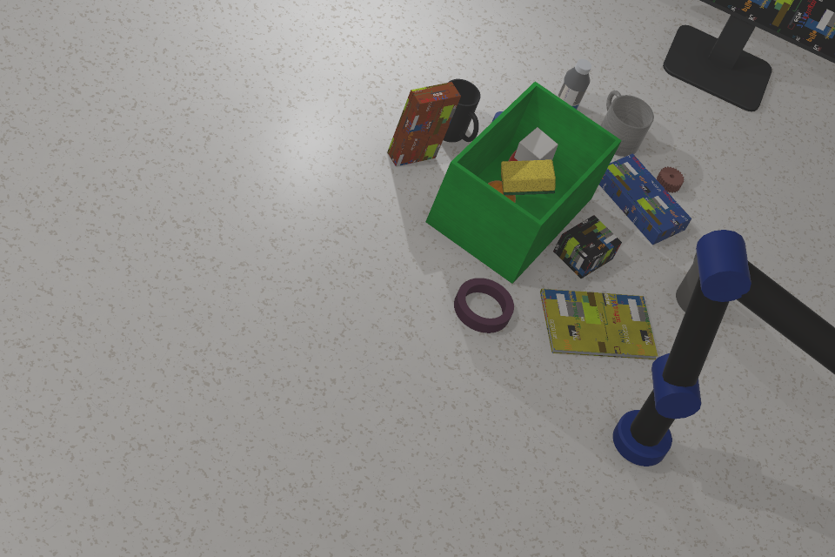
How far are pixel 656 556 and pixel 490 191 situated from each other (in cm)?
70.3

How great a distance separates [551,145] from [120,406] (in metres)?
0.978

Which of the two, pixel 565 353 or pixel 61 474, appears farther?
pixel 565 353

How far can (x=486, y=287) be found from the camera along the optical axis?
3368mm

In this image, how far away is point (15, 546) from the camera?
9.245 feet

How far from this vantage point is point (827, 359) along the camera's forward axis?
2.914 metres

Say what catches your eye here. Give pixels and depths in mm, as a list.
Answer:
- box (587,246): 3448 mm

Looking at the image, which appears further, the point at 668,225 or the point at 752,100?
the point at 752,100

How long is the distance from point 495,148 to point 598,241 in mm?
271

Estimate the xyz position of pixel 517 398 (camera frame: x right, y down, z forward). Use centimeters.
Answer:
(17.6, 20.9, 325.2)

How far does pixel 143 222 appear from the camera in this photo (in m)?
3.273

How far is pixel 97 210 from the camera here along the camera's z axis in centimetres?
326.2

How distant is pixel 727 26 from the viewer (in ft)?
12.687

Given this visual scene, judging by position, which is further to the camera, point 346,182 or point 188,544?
point 346,182

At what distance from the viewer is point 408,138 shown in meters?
3.461

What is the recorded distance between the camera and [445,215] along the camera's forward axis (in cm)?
341.0

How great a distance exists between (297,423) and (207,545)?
28.7 centimetres

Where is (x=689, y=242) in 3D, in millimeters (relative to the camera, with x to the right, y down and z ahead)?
(526, -70, 3602)
